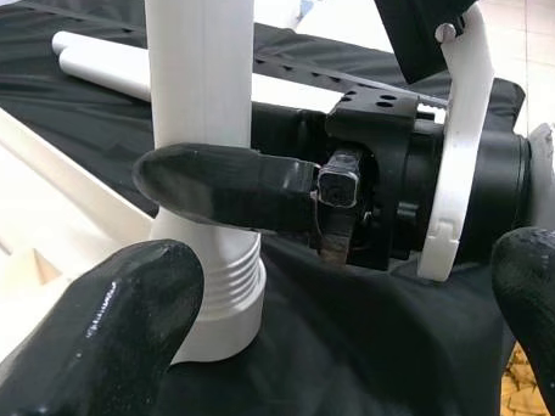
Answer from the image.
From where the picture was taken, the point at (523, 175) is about 156 mm away.
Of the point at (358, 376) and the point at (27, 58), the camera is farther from the point at (27, 58).
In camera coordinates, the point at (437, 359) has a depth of 211 mm.
